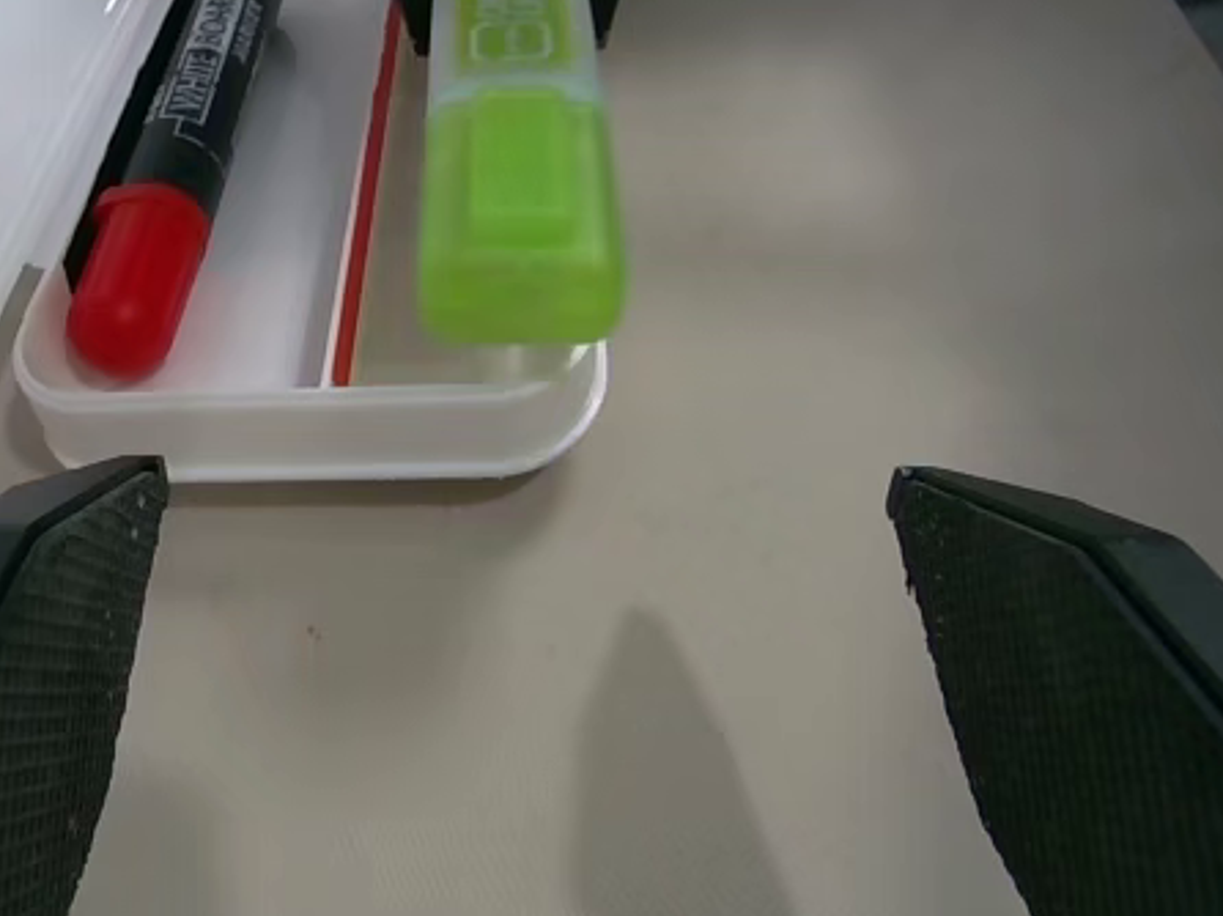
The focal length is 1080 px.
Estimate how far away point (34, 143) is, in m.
0.18
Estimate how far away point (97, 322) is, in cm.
15.6
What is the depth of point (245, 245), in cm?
18.9
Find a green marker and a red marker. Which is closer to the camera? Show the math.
Green marker: pixel (519, 245), depth ~ 11.5 cm
Red marker: pixel (152, 220), depth ~ 16.7 cm
Depths: 11.5 < 16.7
Closer to the camera: green marker
